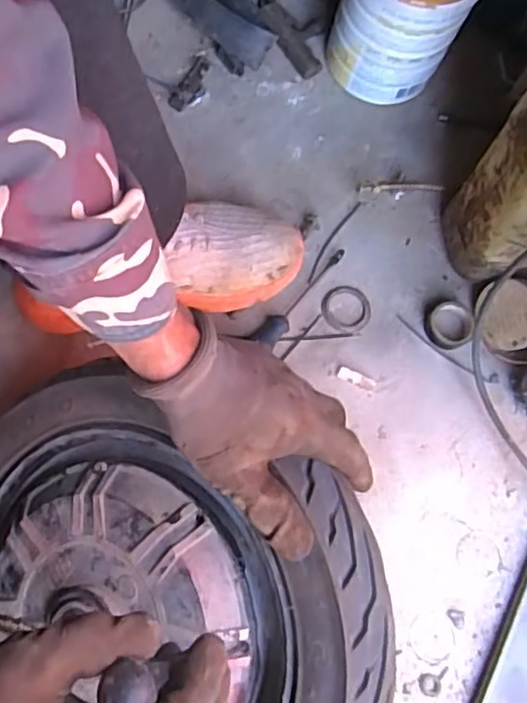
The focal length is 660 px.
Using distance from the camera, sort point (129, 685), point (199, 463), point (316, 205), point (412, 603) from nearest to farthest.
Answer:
point (129, 685), point (199, 463), point (412, 603), point (316, 205)

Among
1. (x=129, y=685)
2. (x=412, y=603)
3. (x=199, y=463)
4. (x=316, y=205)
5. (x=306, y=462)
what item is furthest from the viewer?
(x=316, y=205)

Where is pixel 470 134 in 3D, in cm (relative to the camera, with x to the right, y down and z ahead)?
(22.5, -24.0, 73.4)

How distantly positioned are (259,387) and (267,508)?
0.227ft

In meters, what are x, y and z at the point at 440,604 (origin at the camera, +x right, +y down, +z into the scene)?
(0.158, 0.229, 0.619)

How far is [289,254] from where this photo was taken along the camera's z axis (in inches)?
24.65

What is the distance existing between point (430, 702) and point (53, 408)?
0.42 m

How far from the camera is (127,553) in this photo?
0.43 m

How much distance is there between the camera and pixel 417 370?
664 mm

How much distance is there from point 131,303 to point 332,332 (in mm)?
359

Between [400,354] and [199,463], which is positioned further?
[400,354]

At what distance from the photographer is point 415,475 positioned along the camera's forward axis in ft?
2.11

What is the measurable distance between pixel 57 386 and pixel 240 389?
0.17m

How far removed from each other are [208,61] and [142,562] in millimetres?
549

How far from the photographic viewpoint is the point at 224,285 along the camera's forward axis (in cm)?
61.4

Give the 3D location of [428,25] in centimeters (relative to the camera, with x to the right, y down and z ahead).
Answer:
(15.1, -30.4, 61.2)

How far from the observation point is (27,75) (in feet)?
0.90

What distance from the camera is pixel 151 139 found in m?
0.50

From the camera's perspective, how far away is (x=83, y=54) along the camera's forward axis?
15.38 inches

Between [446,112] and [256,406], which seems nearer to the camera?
[256,406]

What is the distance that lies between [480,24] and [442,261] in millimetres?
286

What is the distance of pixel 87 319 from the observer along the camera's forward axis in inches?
13.49
